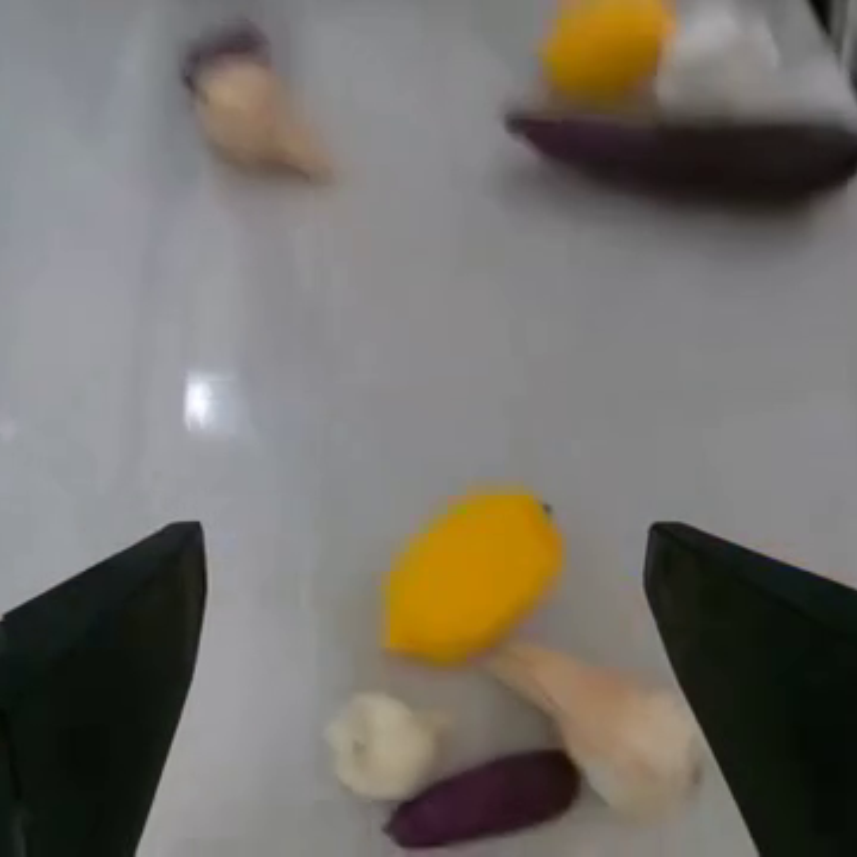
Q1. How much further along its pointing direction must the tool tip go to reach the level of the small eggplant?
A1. 8.2 cm.

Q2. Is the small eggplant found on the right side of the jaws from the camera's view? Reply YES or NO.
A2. YES.

